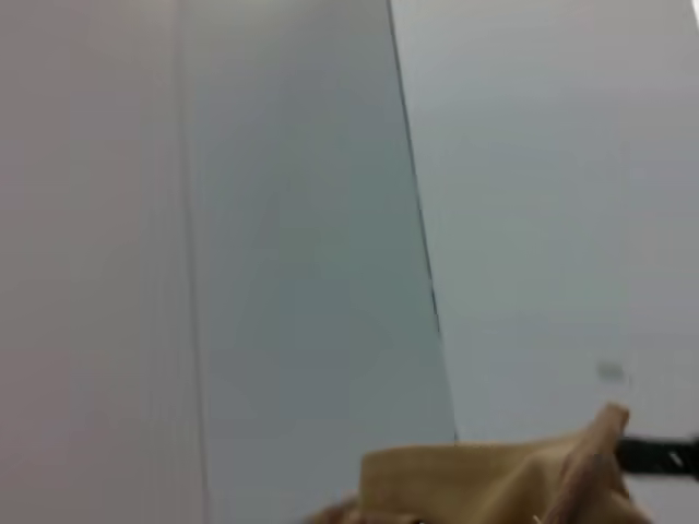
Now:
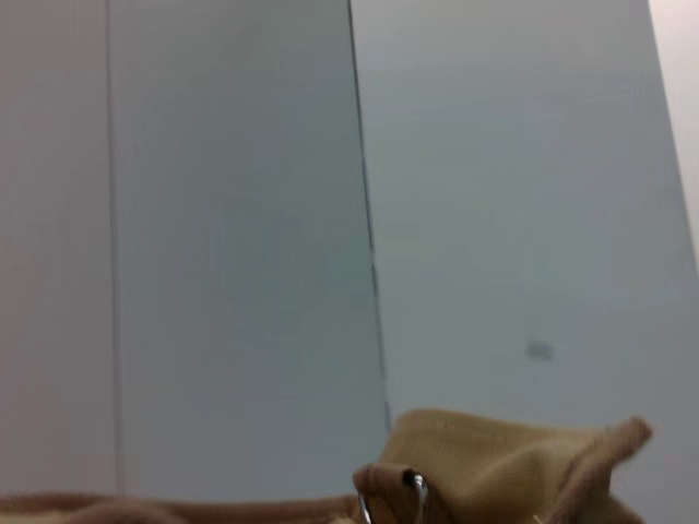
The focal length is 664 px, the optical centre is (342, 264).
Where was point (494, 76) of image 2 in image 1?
[544, 110]
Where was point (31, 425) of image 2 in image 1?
[135, 496]
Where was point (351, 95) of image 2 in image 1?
[401, 138]
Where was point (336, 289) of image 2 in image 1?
[404, 332]
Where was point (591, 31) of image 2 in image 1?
[640, 58]
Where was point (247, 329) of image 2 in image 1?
[324, 380]
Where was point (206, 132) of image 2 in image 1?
[273, 190]
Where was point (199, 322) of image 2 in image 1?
[279, 378]
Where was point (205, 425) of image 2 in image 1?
[293, 481]
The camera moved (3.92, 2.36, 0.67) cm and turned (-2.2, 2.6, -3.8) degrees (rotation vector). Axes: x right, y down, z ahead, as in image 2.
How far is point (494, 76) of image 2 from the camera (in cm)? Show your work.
Match in image 1: (544, 110)
Lens distortion: small
Corrected for the turn = (544, 110) rotated by (2.2, -2.6, 3.8) degrees = (524, 98)
Disparity in x = 524 - 494 = 30 px
Pixels from centre = 524 - 342 = 182 px
Depth = (focal length · move right - pixels from centre · move ahead) / disparity = (664 · 3.92 - 182 · 0.67) / 30 = (2602.88 - 121.94) / 30 = 2480.94 / 30 = 82.7 cm
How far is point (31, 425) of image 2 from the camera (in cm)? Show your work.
Match in image 1: (135, 496)
Lens distortion: small
Corrected for the turn = (135, 496) rotated by (2.2, -2.6, 3.8) degrees = (90, 456)
Disparity in x = 90 - 31 = 59 px
Pixels from centre = 90 - 342 = -252 px
Depth = (focal length · move right - pixels from centre · move ahead) / disparity = (664 · 3.92 - (-252) · 0.67) / 59 = (2602.88 - (-168.84)) / 59 = 2771.72 / 59 = 47.0 cm
